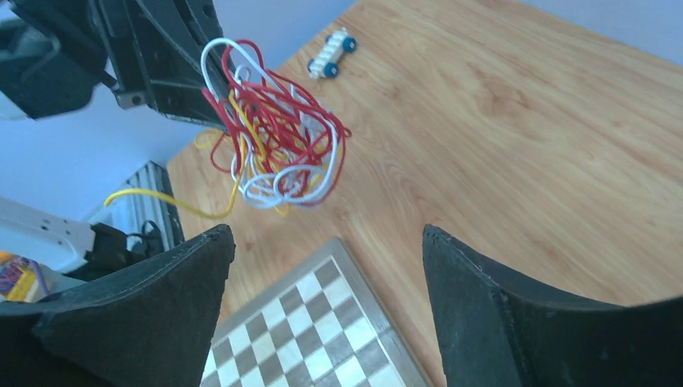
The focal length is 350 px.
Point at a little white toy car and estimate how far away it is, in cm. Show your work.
Position in the image: (340, 43)
Edges: (315, 78), (347, 34)
Apparent span = √((347 - 315)² + (78 - 34)²) = 54 px
Actual span ≈ 10.6 cm
Distance from the camera = focal length · actual span / apparent span = 350 · 10.6 / 54 = 68.7 cm
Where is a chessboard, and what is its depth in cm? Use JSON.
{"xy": [312, 336], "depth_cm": 42.5}
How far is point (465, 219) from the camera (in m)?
0.433
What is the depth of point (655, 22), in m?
0.394
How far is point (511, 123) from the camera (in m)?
0.461
